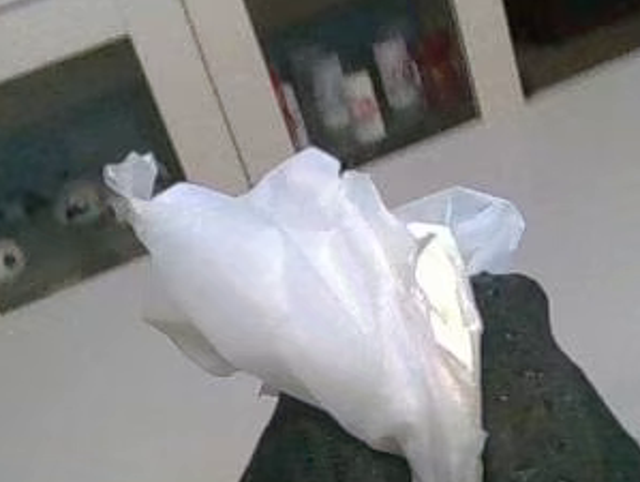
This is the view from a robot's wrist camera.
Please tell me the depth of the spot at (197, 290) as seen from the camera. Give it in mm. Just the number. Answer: 72
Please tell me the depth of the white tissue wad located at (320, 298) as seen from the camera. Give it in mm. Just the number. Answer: 70
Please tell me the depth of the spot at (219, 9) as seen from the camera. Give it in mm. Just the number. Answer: 889
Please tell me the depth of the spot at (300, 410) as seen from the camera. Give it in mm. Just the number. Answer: 73
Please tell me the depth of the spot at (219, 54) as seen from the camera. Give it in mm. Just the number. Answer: 899
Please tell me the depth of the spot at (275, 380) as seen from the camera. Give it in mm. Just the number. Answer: 71
